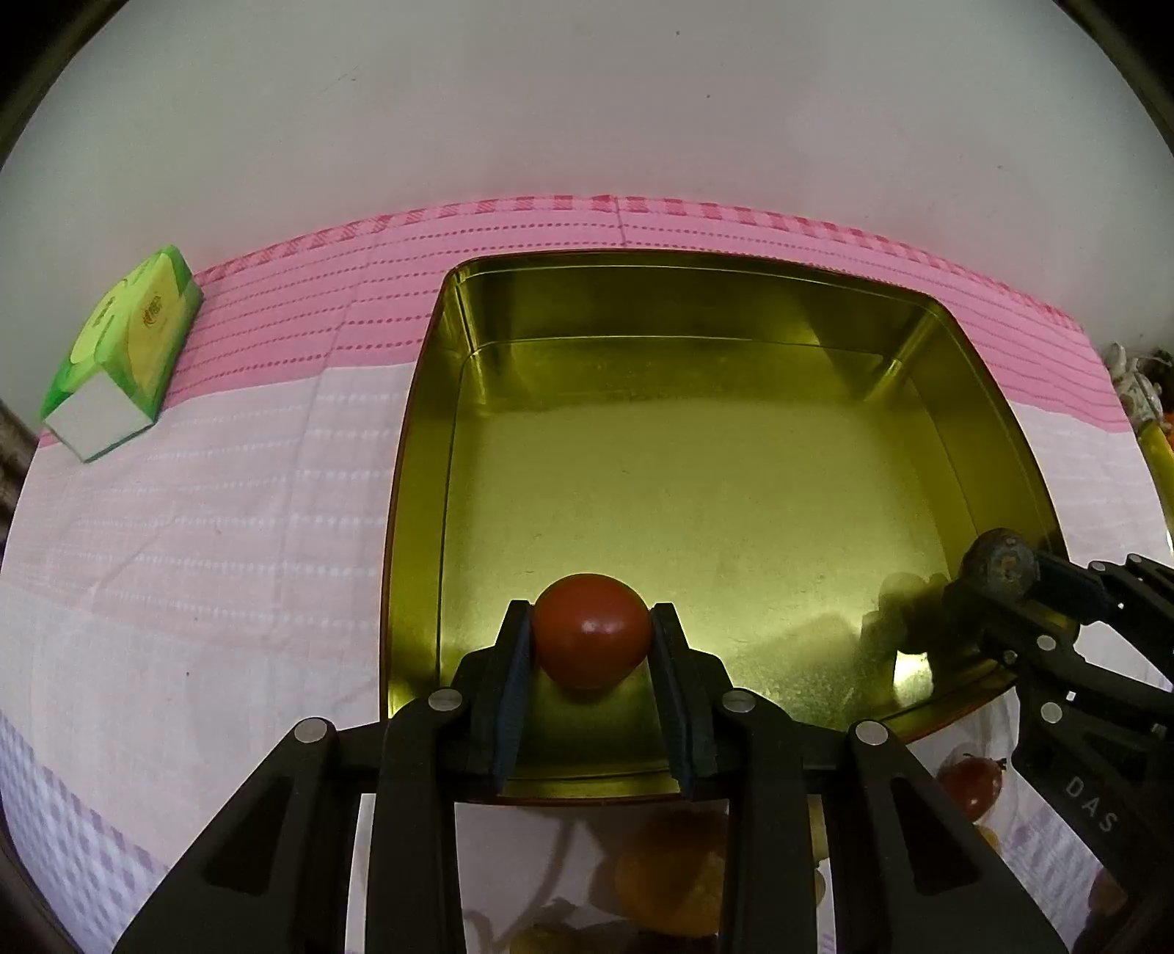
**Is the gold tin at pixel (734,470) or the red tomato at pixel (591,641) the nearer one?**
The nearer to the camera, of the gold tin at pixel (734,470) and the red tomato at pixel (591,641), is the red tomato.

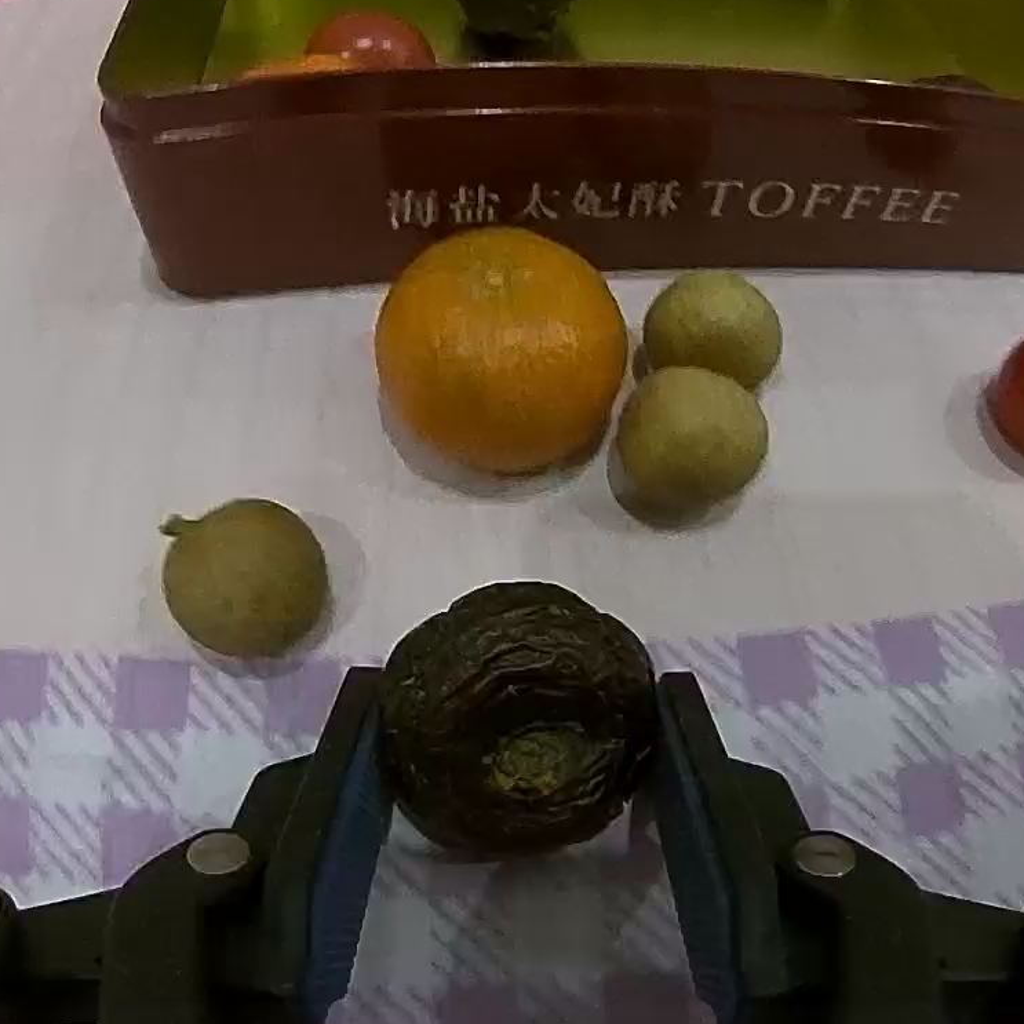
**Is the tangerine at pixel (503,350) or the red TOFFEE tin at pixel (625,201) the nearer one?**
The nearer to the camera, of the tangerine at pixel (503,350) and the red TOFFEE tin at pixel (625,201), is the tangerine.

